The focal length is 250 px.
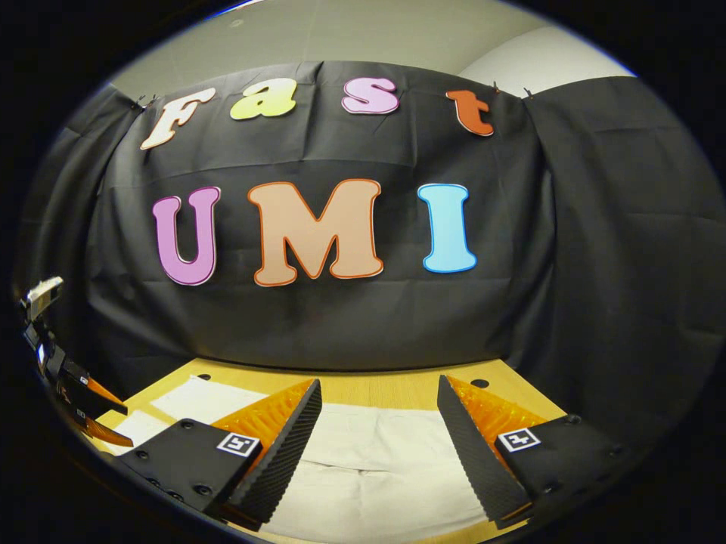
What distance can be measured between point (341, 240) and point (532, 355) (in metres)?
0.734

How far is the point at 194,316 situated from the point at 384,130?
31.34 inches

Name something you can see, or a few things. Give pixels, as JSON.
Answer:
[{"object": "trousers", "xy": [369, 469]}]

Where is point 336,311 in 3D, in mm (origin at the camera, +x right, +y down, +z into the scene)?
(-68, 112, 593)

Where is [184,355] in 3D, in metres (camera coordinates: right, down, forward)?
(-0.644, 0.327, 0.635)

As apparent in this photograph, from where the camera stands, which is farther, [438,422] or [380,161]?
[380,161]

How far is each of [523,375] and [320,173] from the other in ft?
3.108

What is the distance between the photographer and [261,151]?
1.615 ft

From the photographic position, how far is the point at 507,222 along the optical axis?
56.8 cm

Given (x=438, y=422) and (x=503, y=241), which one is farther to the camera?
(x=503, y=241)

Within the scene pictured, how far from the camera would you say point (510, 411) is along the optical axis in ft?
0.266

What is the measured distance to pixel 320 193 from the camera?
1.728 ft

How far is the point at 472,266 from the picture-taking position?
58.2 cm

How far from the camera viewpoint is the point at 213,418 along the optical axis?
14.63 inches

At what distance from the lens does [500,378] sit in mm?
527

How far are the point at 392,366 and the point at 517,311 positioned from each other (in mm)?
424

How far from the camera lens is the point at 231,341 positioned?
1.997 feet

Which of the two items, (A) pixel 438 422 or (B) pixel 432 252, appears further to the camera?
(B) pixel 432 252
